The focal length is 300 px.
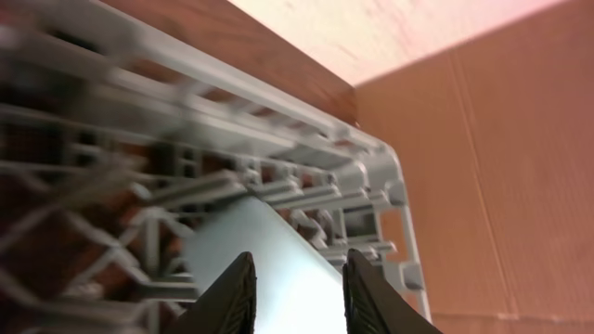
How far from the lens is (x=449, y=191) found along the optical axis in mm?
458

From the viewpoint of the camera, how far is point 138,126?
180mm

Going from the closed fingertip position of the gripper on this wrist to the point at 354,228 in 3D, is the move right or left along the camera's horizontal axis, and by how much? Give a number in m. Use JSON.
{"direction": "right", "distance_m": 0.078}

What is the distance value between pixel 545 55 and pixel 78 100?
53.3 centimetres

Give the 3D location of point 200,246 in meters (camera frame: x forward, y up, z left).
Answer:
(0.157, -0.042, 0.049)

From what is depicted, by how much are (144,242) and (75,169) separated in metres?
0.057

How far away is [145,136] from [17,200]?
2.85 inches

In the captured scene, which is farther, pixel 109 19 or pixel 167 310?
pixel 167 310

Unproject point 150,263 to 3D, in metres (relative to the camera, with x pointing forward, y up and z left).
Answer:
(0.182, -0.059, 0.087)

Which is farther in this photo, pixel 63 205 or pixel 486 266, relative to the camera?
pixel 486 266

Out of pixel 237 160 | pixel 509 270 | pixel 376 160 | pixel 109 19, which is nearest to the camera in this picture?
pixel 109 19

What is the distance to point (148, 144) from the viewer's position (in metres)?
0.202

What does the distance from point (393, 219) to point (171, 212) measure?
258mm

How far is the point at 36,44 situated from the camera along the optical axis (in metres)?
0.112

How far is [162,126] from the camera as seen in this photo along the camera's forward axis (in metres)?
0.186

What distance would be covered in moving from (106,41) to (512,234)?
491mm

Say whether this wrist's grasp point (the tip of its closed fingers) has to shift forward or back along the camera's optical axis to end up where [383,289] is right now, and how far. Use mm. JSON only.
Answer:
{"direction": "back", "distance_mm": 24}

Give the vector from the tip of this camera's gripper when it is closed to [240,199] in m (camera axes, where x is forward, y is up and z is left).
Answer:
(0.080, 0.015, 0.031)

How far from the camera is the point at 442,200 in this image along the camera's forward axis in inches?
18.24

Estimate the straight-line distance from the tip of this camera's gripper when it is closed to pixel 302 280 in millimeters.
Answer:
57

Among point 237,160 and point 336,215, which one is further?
point 336,215

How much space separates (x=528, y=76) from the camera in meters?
0.416

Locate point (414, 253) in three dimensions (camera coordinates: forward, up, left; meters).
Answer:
(0.340, -0.100, -0.136)

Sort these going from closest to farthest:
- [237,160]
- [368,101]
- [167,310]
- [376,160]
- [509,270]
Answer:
[167,310]
[237,160]
[376,160]
[509,270]
[368,101]

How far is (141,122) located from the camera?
177 millimetres

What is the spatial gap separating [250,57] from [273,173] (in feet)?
0.469

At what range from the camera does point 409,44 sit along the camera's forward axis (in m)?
0.465
